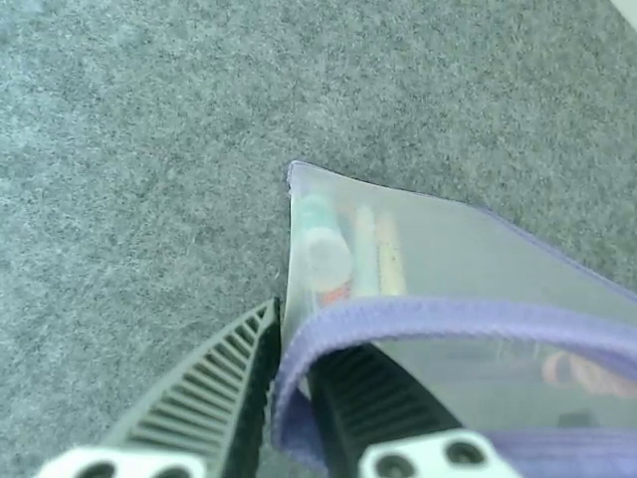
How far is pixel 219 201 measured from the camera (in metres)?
0.27

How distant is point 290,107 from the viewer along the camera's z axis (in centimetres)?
28.7

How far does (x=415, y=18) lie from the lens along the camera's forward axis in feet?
1.04

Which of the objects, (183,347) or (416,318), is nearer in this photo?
(416,318)

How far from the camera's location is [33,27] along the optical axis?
24.3cm

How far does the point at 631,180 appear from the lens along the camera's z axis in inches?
14.87

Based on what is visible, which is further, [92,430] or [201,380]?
[92,430]

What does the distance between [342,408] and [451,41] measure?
12.15 inches

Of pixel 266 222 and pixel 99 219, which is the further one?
pixel 266 222

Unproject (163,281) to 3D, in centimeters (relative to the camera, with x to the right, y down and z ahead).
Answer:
(-8.8, 2.4, 26.0)

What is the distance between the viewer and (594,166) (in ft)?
1.20

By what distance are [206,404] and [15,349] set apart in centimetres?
20.0

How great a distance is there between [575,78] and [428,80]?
0.14 m

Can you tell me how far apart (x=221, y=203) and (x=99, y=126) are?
7.8 cm

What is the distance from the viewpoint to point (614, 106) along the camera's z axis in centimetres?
37.4

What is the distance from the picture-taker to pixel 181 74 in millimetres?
267

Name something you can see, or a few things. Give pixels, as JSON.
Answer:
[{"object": "pouch", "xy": [448, 270]}]

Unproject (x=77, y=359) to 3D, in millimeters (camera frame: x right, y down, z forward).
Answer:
(-130, 65, 245)
